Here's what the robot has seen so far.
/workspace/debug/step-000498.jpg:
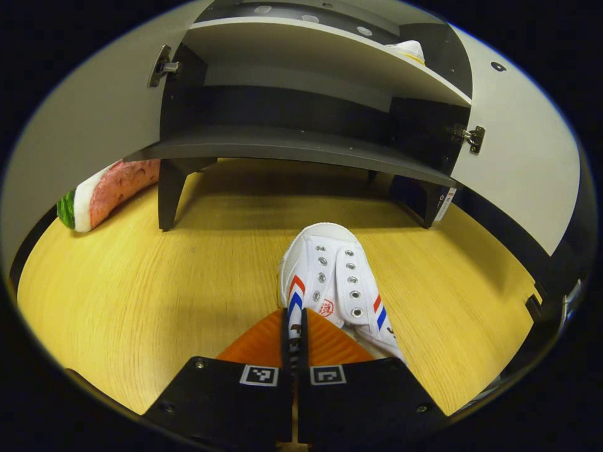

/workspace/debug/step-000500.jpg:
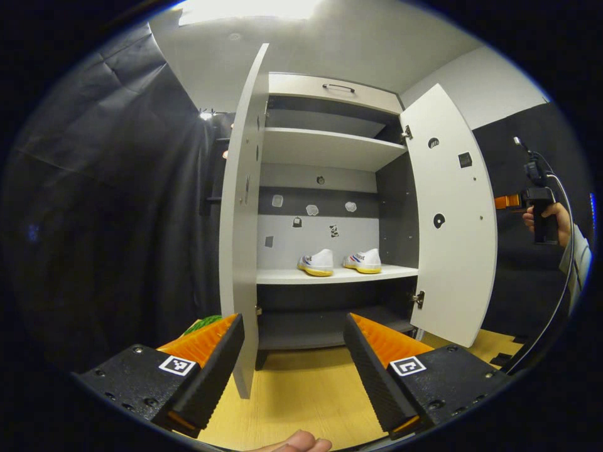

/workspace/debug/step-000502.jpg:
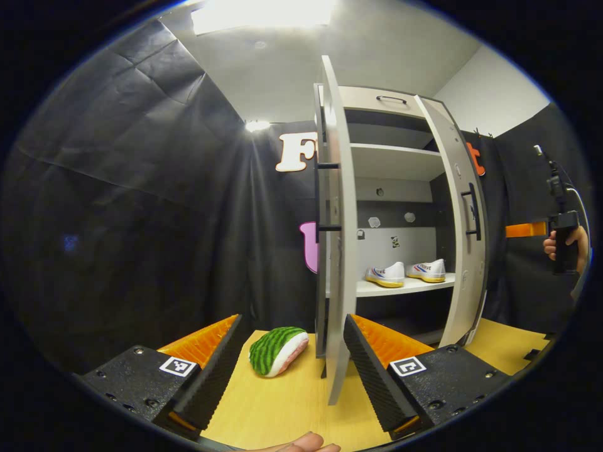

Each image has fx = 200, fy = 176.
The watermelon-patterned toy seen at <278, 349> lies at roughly 468 mm from the camera.
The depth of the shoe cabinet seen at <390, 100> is 510 mm.
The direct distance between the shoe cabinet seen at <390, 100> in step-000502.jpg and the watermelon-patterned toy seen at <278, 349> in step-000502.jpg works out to 967 mm.
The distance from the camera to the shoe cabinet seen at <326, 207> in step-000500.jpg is 781 mm.
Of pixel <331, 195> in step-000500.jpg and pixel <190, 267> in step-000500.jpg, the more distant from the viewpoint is pixel <190, 267> in step-000500.jpg.
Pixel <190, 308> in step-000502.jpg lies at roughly 569 mm from the camera.
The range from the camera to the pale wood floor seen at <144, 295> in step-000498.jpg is 138 mm.
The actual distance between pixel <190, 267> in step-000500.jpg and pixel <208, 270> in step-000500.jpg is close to 108 mm.
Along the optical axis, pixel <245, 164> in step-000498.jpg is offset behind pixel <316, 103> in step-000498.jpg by 112 mm.
